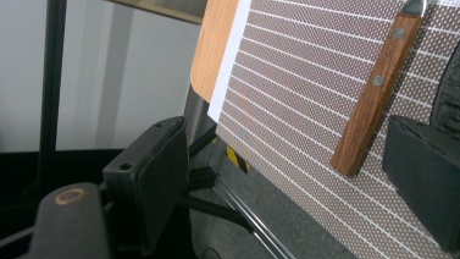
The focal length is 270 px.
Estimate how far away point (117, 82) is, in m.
1.147
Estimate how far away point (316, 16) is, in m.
0.193
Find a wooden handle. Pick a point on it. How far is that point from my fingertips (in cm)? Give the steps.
Where the fingertips would meet: pixel (281, 133), depth ≈ 11.4 cm
Wooden handle: pixel (353, 145), depth ≈ 16.2 cm
Forward = object depth - fingertip depth = 16.2 - 11.4 = 4.8 cm
Right of the fingertips ≈ 4.8 cm
Down from the fingertips ≈ 1.1 cm
Distance = √(forward² + right² + down²) = √(4.8² + 4.8² + 1.1²) = 6.9 cm
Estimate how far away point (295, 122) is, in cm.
20.6
